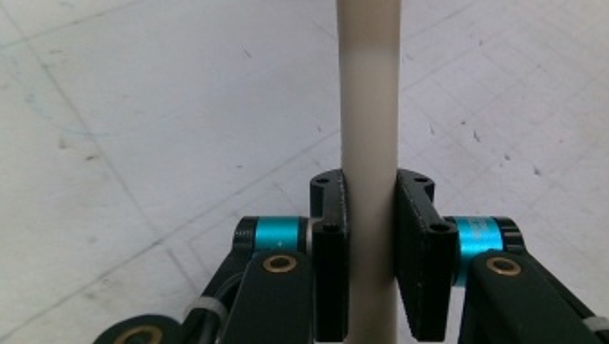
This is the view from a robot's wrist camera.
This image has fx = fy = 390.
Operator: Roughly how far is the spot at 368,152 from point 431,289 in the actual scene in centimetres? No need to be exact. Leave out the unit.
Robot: 3
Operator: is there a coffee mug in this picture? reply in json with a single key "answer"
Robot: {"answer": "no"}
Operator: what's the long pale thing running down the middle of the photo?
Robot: a smooth off-white rod or tube
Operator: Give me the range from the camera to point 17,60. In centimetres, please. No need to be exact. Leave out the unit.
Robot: 19
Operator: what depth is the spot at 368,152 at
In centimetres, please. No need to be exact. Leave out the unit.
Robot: 9
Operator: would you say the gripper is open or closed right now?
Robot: it's closed around something, with the jaws not fully together.
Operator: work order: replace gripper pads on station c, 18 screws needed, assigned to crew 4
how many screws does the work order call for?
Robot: it calls for 18 screws.
